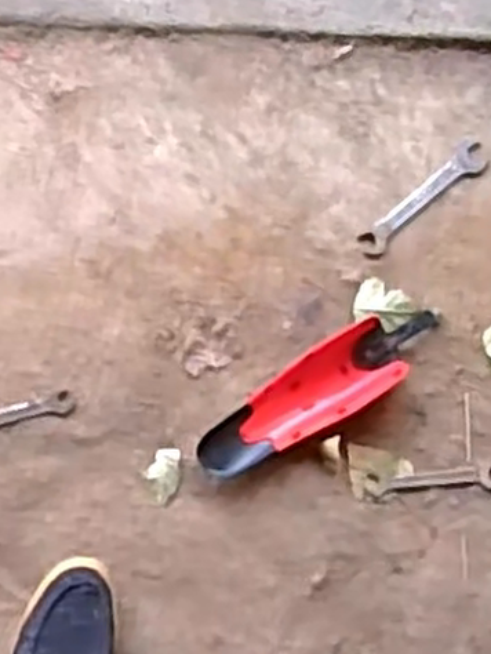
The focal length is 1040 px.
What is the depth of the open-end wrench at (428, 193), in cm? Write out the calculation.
Edges: (363, 254), (482, 149)
Physical span parallel to the image plane ≈ 18.0 cm
Span in pixels = sqrt((482 - 363)^2 + (254 - 149)^2) = 159 px
Distance from the camera = focal length * physical span / span in pixels = 1040 * 18.0 / 159 = 117.7 cm
